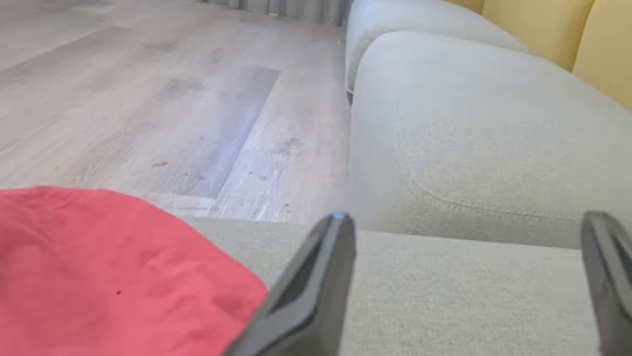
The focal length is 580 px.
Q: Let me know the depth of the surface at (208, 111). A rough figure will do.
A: 71 inches
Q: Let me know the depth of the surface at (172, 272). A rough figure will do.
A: 12 inches
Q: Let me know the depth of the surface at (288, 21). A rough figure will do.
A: 133 inches
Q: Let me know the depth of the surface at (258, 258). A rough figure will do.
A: 14 inches
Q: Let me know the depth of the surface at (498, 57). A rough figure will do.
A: 52 inches
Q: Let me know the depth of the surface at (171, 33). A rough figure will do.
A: 105 inches
